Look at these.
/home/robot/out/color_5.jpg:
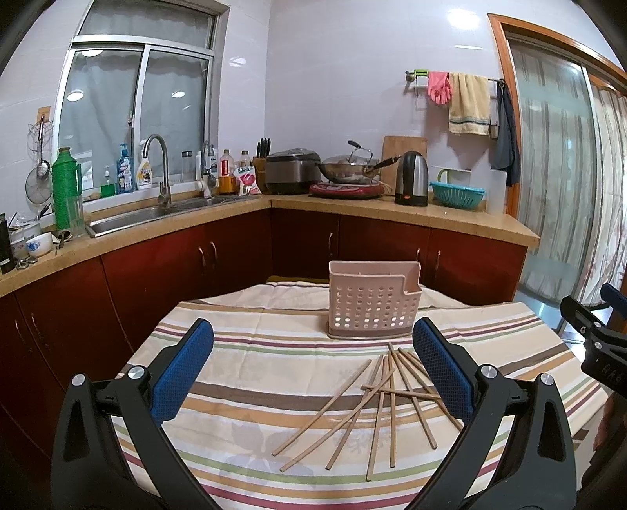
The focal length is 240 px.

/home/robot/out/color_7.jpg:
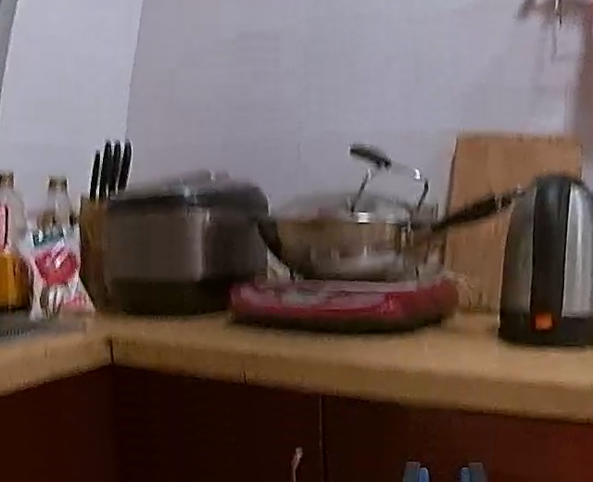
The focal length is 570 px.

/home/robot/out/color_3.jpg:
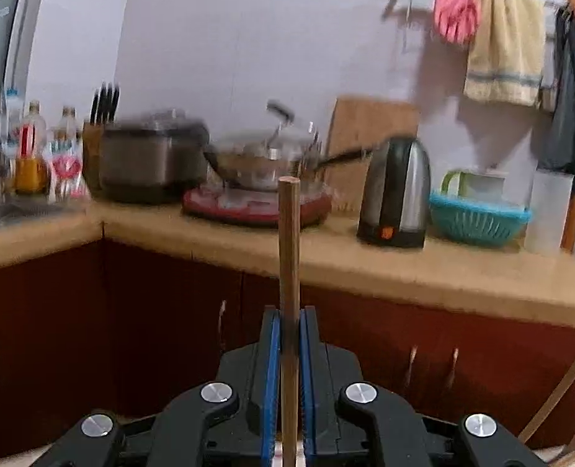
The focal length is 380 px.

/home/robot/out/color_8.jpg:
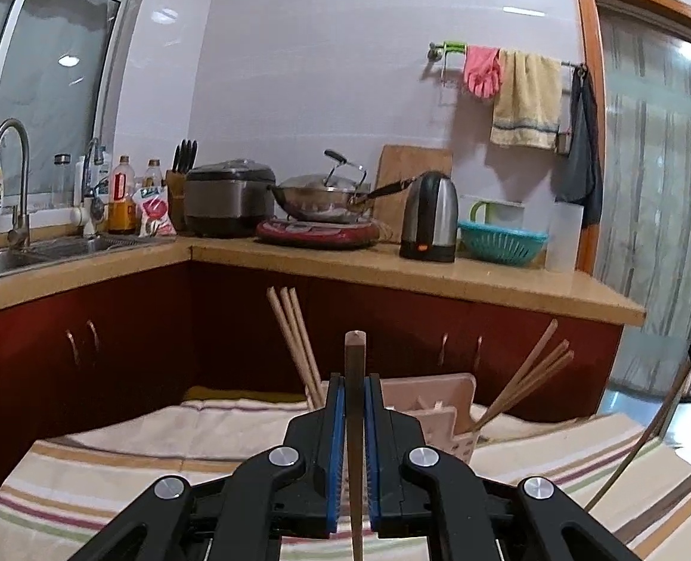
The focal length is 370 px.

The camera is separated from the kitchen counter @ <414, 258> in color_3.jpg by 0.690 m.
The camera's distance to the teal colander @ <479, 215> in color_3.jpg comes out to 0.781 m.
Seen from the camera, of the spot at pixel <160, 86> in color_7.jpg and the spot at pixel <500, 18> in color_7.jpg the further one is the spot at pixel <160, 86> in color_7.jpg.
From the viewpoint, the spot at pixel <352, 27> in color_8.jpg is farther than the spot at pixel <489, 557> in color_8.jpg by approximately 1.177 m.
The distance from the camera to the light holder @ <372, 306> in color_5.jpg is 0.433 m.
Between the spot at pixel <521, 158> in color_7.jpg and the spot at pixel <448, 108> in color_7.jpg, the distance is 0.194 m.
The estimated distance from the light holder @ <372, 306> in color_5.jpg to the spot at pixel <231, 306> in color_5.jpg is 0.344 m.
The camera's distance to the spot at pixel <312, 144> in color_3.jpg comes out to 0.837 m.
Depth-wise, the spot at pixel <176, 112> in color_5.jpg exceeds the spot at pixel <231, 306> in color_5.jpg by 0.642 m.
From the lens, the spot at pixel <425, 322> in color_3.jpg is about 0.587 m away.
